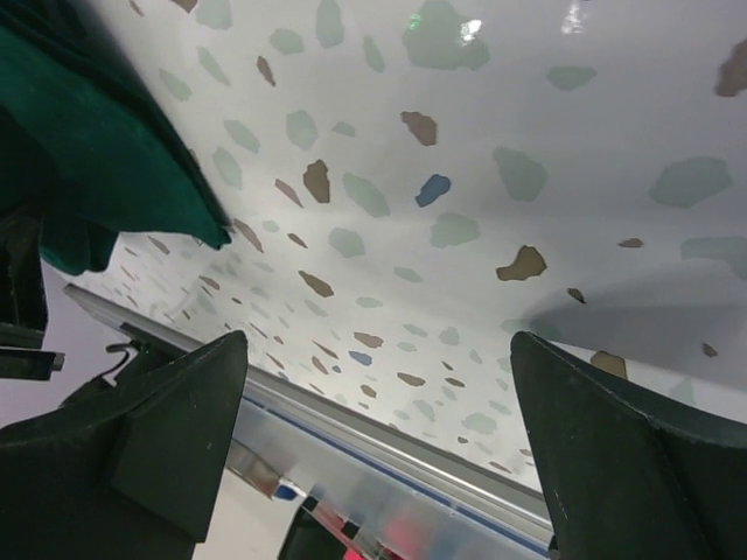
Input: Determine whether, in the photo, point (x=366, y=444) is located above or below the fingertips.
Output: Below
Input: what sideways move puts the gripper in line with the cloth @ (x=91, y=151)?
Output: Left by 0.132 m
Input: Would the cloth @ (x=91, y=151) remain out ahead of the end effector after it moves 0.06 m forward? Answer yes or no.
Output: Yes
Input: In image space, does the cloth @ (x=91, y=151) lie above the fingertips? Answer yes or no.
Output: Yes
